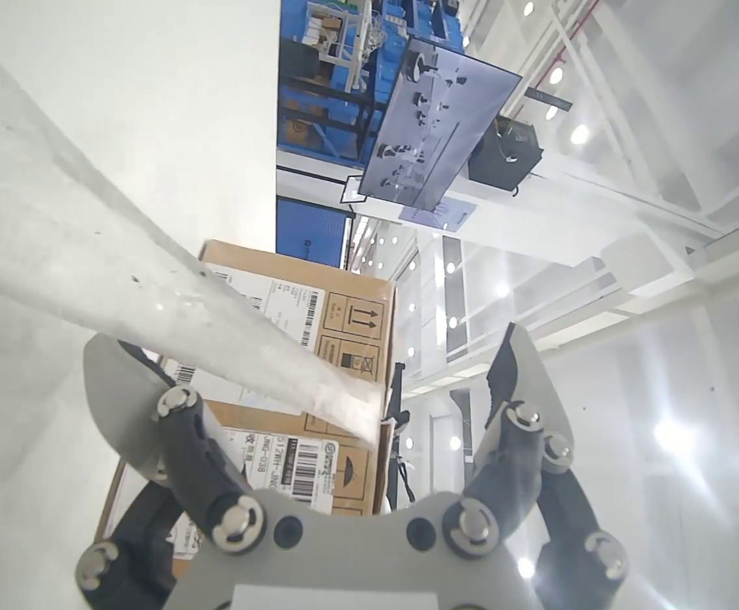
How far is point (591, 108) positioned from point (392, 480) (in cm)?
545.7

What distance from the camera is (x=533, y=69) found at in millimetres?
4619

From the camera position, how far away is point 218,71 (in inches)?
8.26

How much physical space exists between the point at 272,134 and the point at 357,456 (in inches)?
15.69

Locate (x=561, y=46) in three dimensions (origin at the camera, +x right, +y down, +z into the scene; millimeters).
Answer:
(2757, -3694, 4348)

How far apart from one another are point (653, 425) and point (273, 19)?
5.349 m

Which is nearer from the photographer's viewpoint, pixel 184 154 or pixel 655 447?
pixel 184 154

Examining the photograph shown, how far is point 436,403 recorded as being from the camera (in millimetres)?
6151

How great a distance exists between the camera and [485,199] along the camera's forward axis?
369.3 cm

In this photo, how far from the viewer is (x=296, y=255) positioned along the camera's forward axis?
3.611 m

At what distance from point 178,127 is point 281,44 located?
2683 mm

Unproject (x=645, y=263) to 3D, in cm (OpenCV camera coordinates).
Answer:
(326.2, -49.8, 366.1)

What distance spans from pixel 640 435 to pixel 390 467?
14.962ft

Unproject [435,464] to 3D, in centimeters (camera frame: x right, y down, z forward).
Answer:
(123.9, 300.0, 577.9)

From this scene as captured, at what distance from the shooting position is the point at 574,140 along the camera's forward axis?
4377 millimetres

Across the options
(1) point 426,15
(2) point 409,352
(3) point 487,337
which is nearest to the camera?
(1) point 426,15

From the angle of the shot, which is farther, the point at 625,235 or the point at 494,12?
the point at 494,12

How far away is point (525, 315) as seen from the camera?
16.092 feet

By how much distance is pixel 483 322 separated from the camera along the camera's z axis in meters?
5.450

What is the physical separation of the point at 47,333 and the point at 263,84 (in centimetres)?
33.8

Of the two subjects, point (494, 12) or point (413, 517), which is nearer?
point (413, 517)

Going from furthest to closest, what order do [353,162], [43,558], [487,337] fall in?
[487,337] > [353,162] > [43,558]

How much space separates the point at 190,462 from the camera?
6.9cm
